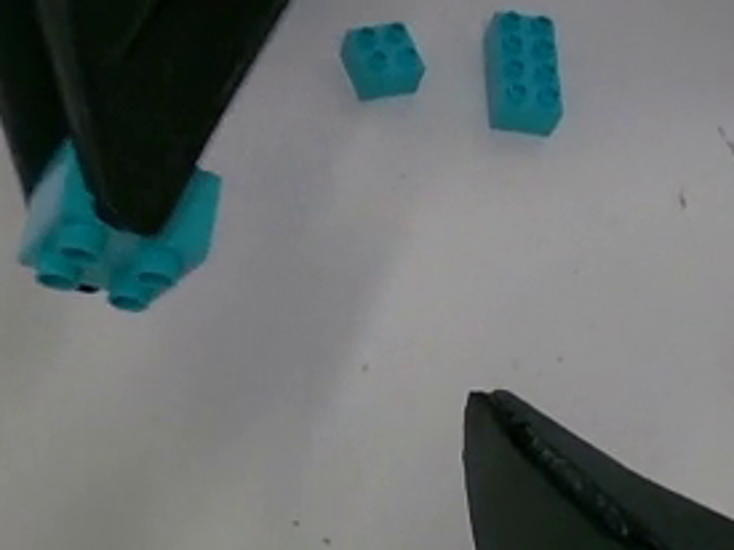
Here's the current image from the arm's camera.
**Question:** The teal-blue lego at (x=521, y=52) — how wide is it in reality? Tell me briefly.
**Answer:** For the teal-blue lego at (x=521, y=52), the width is 37 millimeters.

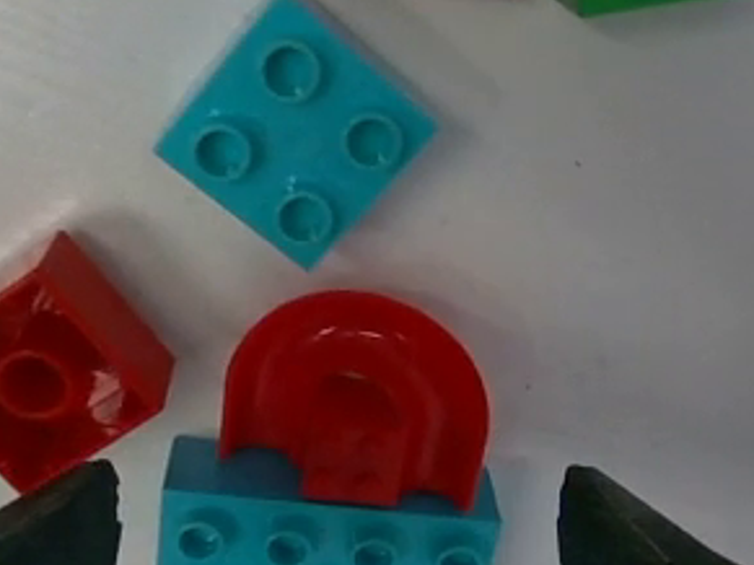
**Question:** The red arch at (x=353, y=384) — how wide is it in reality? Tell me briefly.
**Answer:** For the red arch at (x=353, y=384), the width is 48 millimeters.

